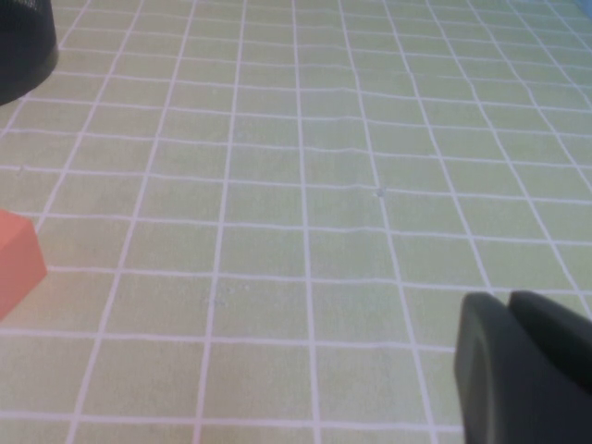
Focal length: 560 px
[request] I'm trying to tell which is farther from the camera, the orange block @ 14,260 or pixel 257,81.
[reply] pixel 257,81
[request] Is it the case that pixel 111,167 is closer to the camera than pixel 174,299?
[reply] no
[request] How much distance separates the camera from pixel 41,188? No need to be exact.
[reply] 31 centimetres
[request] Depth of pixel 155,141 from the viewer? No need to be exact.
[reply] 36 centimetres
